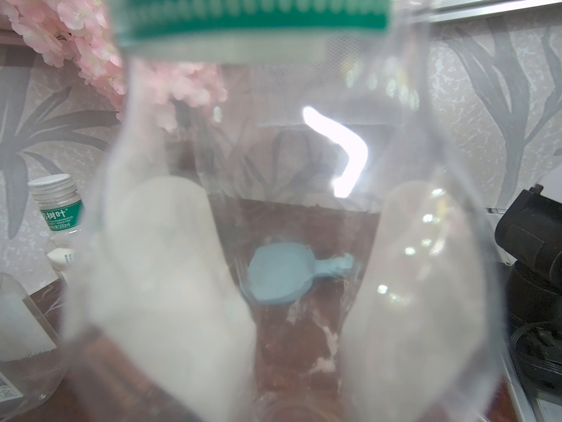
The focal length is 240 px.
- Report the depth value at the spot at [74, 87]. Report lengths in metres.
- about 0.519 m
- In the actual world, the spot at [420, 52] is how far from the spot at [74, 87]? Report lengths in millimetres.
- about 713 mm
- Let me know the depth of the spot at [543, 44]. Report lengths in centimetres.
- about 38.6 cm
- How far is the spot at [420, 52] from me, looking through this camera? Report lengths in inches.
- about 18.0 in
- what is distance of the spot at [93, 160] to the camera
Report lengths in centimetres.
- about 56.3 cm
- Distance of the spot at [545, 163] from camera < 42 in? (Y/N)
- Y
